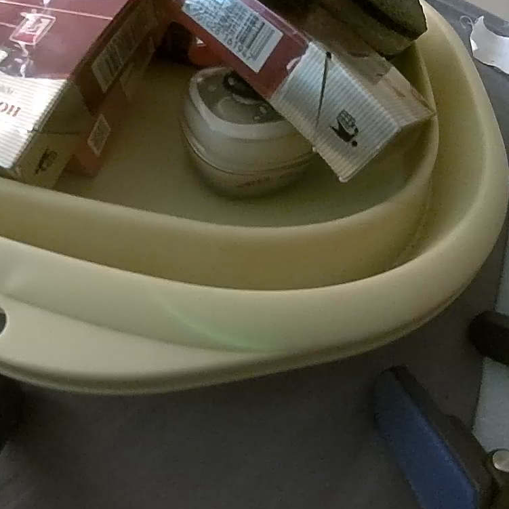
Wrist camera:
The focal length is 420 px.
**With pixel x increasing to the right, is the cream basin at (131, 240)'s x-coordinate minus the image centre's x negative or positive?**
negative

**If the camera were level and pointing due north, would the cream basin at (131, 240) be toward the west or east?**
west

